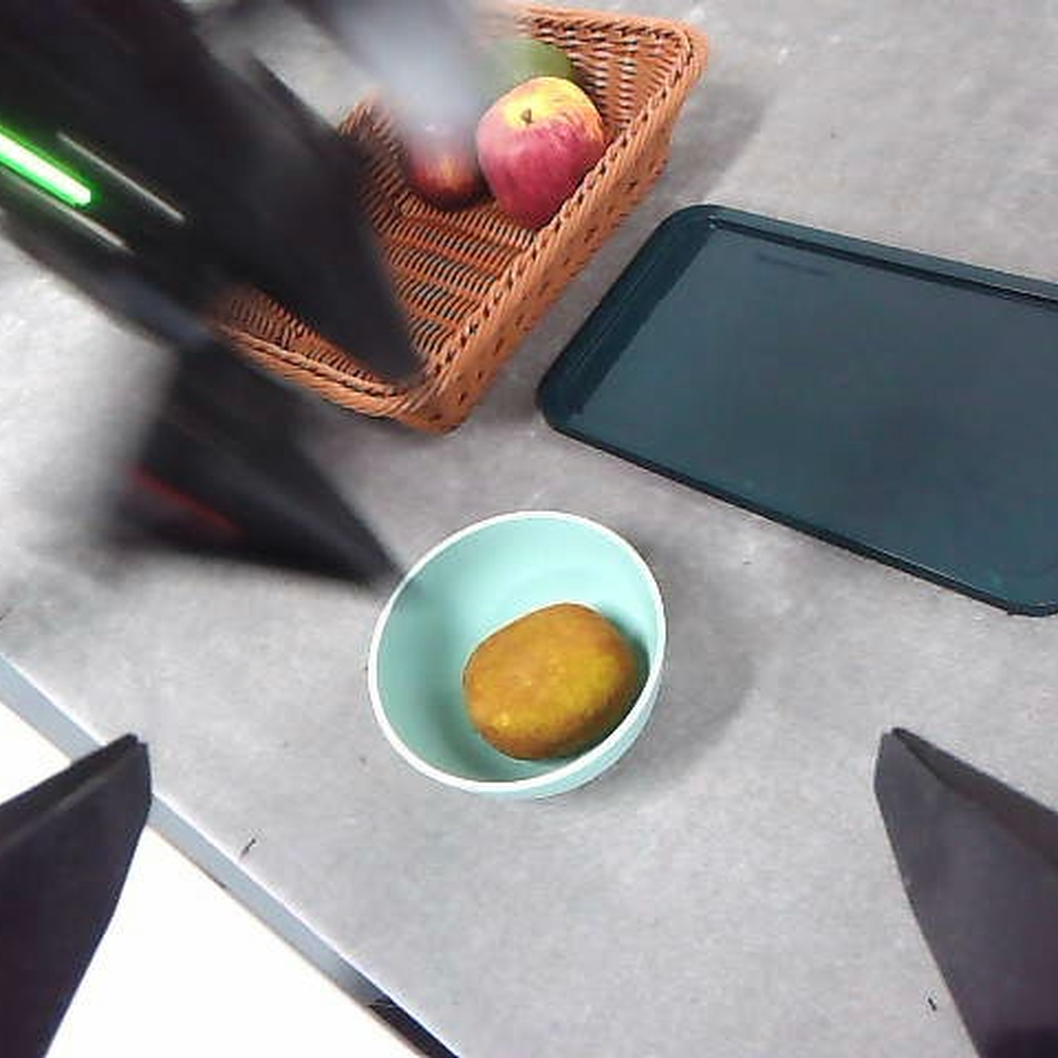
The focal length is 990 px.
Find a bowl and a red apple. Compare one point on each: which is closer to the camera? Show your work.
Bowl: at (512, 563), depth ≈ 43.4 cm
Red apple: at (543, 133), depth ≈ 52.2 cm
Depths: 43.4 < 52.2
Closer: bowl
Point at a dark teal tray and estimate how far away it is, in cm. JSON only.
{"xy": [953, 419], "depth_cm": 44.1}
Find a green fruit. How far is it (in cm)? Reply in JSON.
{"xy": [519, 60], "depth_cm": 57.7}
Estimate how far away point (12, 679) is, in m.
0.528
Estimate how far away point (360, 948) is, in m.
0.394
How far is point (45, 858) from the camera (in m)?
0.099
